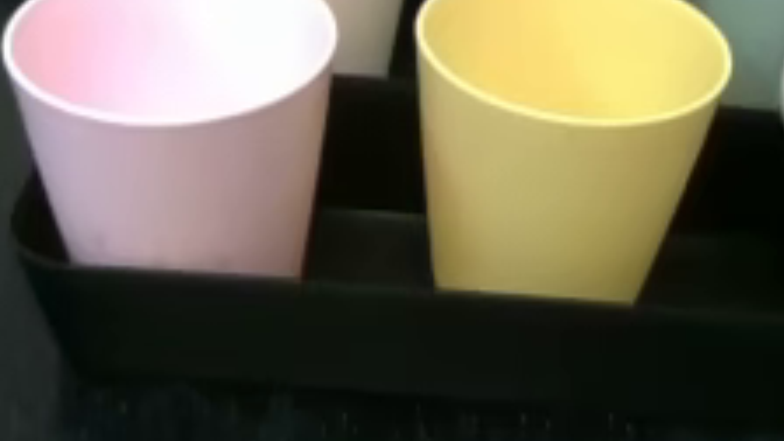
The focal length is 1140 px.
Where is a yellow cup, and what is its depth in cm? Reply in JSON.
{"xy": [575, 61], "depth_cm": 31.5}
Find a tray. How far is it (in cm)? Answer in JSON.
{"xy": [778, 348], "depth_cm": 27.3}
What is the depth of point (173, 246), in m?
0.267
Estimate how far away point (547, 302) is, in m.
0.267
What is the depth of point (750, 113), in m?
0.334
